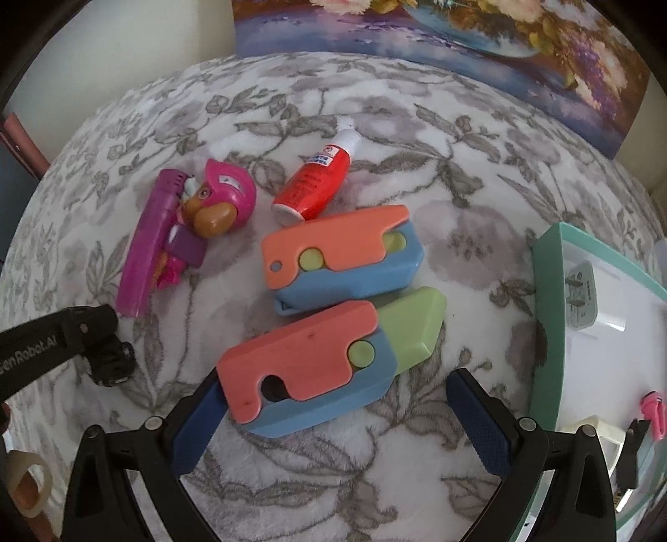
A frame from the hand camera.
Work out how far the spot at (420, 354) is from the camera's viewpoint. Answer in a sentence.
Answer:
The photo places the spot at (420, 354) at a depth of 0.098 m.
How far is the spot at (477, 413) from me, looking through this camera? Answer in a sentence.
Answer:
The range from the camera to the spot at (477, 413) is 0.076 m.
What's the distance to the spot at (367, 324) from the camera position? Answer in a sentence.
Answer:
Along the camera's viewing axis, the spot at (367, 324) is 0.098 m out.
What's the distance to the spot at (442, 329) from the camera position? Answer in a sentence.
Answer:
The z-distance from the camera to the spot at (442, 329) is 0.115 m.
